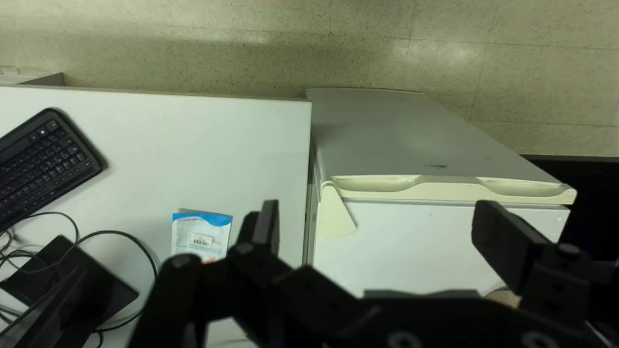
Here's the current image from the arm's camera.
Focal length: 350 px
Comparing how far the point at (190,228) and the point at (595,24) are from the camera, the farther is the point at (595,24).
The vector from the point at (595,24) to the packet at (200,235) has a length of 155.5 cm.
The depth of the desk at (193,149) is 77.4 cm.
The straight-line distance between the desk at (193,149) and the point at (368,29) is 88.4 cm.
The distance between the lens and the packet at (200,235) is 85.7 cm.
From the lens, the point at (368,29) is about 133.5 cm away.
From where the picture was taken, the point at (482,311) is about 9.2 cm away.
